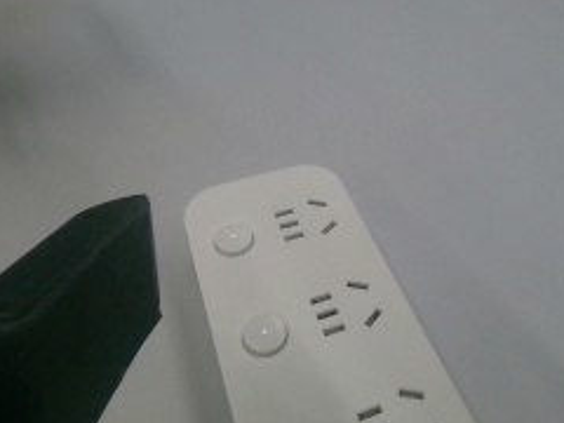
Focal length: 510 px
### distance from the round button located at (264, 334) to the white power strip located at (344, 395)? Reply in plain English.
roughly 3 cm

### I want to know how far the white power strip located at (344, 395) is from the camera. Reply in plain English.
Maybe 16 cm.

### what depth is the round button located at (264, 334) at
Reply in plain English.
Approximately 17 cm.

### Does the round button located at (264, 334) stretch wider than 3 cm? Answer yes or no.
No.

